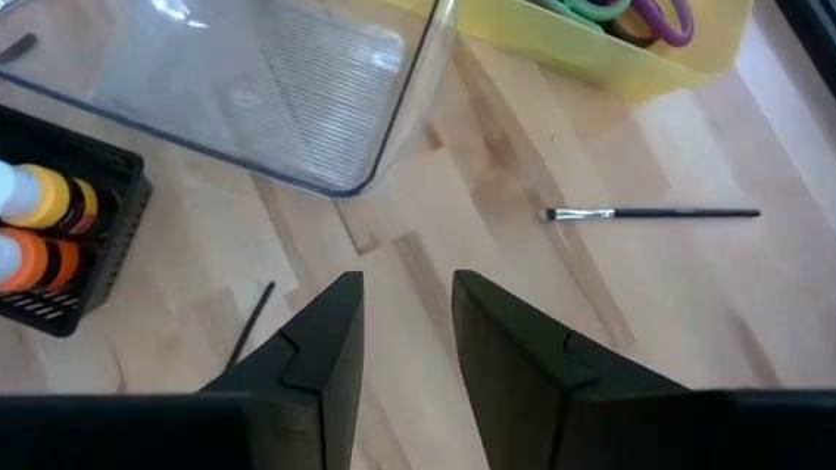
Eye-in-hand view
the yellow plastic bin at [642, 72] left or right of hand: Right
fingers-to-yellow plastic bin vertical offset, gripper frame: Up by 0.03 m
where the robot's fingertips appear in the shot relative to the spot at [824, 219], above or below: Below
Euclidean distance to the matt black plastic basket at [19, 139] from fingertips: 0.32 m
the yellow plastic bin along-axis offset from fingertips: 0.22 m
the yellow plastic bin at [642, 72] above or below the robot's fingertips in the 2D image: Above
